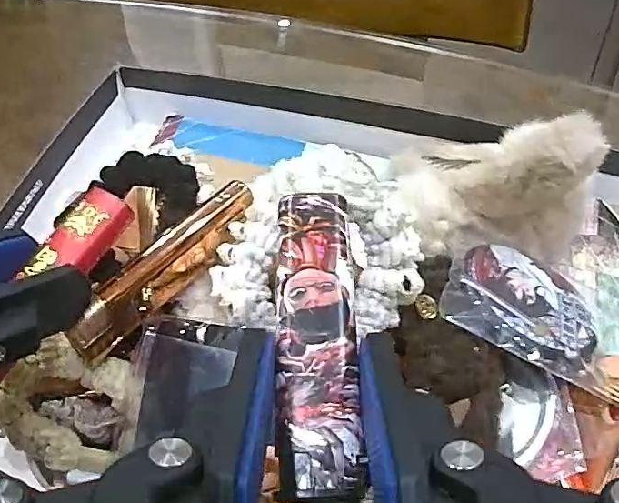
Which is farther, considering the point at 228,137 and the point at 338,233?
the point at 228,137

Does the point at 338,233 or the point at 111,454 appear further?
the point at 111,454

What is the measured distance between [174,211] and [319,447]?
0.385 feet

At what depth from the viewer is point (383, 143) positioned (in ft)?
0.895

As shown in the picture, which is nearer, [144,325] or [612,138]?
[144,325]

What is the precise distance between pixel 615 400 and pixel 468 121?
0.149 m

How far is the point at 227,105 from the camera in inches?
11.21

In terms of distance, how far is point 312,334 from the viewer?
0.122 metres

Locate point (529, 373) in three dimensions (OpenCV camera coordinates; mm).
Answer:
(71, 41, 170)

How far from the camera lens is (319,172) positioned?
17.4 centimetres

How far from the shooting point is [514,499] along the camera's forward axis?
68 millimetres

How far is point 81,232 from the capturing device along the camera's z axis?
0.157 meters

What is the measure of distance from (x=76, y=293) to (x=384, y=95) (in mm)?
243

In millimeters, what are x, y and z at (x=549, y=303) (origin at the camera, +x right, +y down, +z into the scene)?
(81, 19, 178)

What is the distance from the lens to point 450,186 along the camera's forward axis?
20.8cm

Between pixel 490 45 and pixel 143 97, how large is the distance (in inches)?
11.31

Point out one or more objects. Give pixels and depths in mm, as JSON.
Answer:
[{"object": "printed lighter", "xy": [314, 343], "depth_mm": 120}]

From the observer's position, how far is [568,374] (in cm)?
16.3
